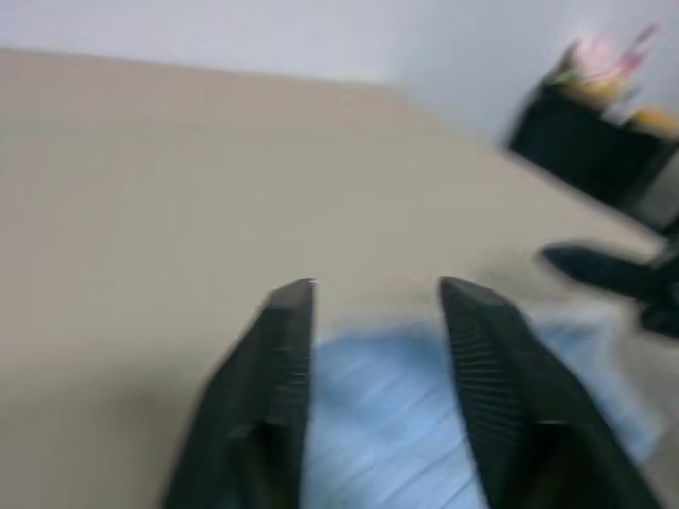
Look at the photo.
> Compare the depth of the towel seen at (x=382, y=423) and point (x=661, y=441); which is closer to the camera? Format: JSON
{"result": "towel seen at (x=382, y=423)"}
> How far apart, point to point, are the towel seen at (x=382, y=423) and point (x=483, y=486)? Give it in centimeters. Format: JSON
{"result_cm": 12.0}
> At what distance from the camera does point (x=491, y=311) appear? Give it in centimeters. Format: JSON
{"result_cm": 7.9}
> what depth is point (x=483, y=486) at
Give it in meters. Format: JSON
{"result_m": 0.073}
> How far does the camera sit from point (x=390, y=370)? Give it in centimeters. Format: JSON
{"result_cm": 21.1}
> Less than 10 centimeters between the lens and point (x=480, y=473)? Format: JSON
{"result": true}
